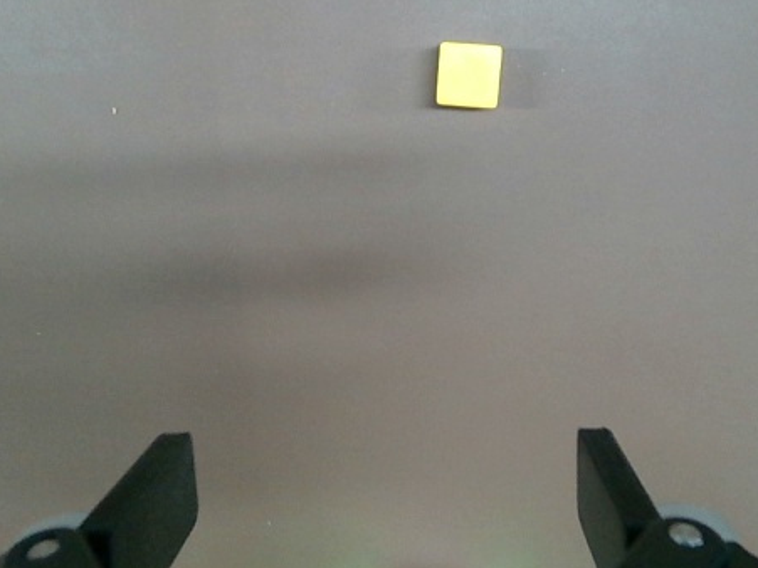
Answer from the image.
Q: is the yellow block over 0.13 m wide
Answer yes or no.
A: No.
